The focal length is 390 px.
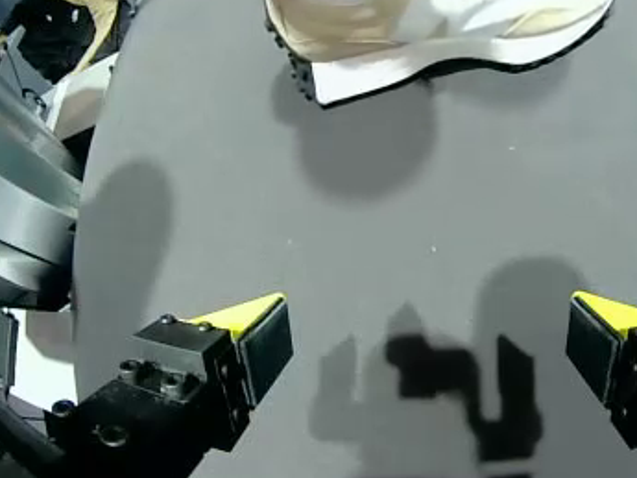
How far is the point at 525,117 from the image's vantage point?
9.29 inches

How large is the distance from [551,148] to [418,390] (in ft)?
0.597

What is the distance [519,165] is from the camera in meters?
0.230

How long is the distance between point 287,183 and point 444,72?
0.146 meters

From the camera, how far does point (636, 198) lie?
0.194m

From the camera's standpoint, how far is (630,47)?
0.703 feet

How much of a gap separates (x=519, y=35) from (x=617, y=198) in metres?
0.136

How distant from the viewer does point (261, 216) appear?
0.942 feet

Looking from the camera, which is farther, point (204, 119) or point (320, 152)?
point (204, 119)

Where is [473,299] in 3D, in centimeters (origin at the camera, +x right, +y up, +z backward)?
(9.1, -3.9, -22.2)

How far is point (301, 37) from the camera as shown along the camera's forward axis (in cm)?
23.5

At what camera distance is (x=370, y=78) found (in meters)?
0.263

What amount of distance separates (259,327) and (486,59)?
0.819ft

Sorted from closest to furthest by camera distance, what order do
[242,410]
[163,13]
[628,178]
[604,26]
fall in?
1. [242,410]
2. [628,178]
3. [604,26]
4. [163,13]

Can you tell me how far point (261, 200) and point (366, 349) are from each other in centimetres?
13.1

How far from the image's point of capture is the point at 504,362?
0.206 m

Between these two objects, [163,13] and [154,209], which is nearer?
[154,209]

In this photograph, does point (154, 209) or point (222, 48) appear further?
point (222, 48)

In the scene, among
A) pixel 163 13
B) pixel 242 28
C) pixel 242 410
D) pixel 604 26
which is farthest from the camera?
pixel 163 13

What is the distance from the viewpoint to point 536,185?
22.3cm

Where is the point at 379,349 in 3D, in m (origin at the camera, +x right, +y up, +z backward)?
(0.034, -0.069, -0.235)

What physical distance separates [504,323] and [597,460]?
11.3 centimetres

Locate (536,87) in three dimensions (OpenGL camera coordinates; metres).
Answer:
(0.157, 0.109, -0.238)
